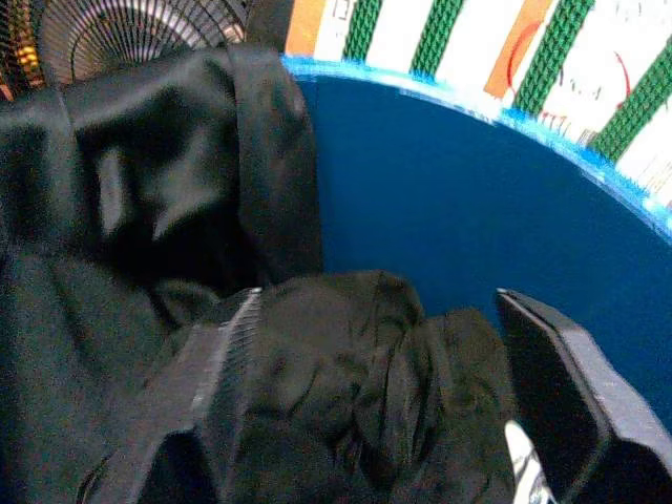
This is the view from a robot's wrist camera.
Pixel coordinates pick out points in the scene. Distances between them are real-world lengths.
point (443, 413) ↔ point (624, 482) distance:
14.3 centimeters.
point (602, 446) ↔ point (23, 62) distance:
67.0 centimeters.
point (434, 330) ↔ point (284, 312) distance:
8.3 centimeters.
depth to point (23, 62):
51.8 centimeters.
